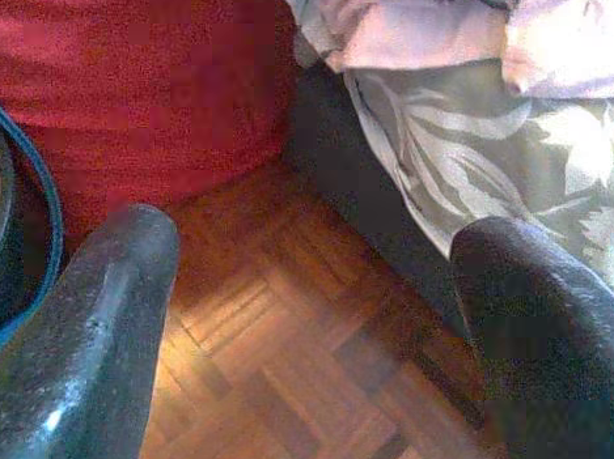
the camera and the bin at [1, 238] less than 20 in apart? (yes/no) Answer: Yes
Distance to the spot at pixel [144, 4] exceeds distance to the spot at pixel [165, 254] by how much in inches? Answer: Around 14.3 in
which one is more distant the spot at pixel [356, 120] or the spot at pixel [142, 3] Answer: The spot at pixel [356, 120]
